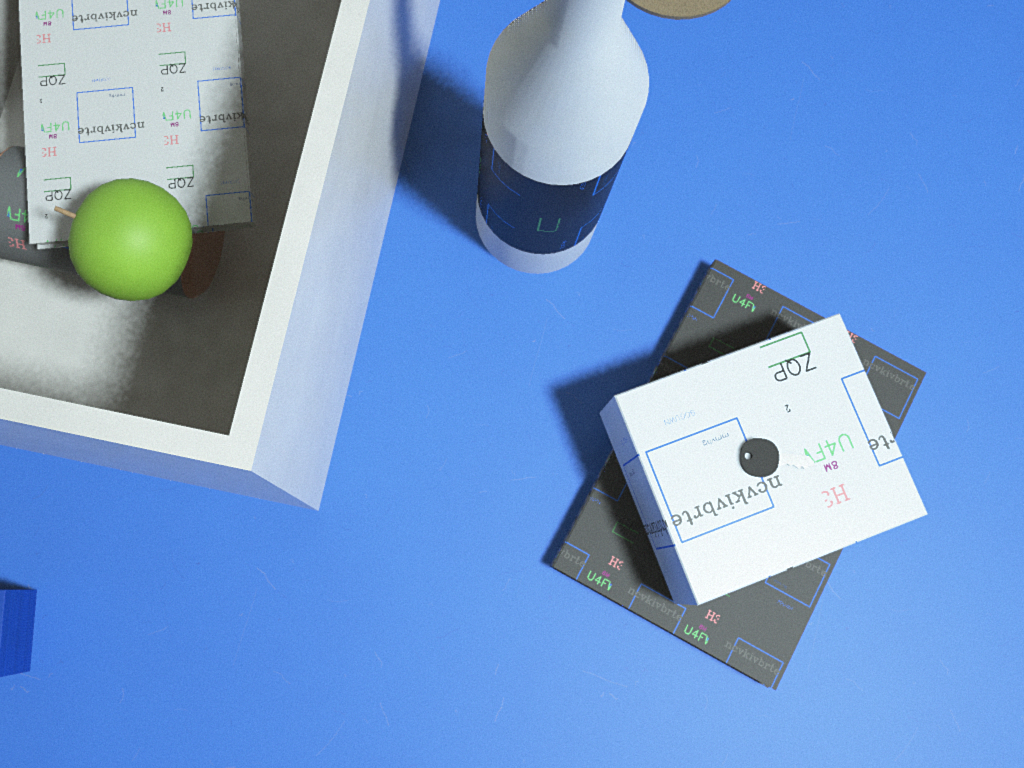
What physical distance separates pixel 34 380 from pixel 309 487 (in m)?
0.192

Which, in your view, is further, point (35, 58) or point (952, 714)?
point (952, 714)

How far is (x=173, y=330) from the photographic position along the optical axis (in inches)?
25.43

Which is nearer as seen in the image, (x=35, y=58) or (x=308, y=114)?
(x=35, y=58)

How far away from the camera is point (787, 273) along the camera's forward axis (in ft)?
2.226

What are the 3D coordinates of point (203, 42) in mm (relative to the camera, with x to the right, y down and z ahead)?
(-172, -190, 596)

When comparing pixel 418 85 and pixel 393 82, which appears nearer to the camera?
pixel 393 82

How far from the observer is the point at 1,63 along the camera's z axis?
2.140 ft

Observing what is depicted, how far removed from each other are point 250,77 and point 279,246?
289 millimetres

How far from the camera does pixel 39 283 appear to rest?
0.647 m

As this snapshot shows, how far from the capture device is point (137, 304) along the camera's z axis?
648mm

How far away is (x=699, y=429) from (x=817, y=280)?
164 millimetres

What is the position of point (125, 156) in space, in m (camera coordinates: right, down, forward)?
(-0.211, -0.124, 0.584)

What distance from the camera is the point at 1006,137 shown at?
70.5 cm

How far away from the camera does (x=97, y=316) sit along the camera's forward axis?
64.5 centimetres

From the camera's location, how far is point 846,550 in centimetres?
64.7

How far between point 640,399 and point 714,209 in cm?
17.0
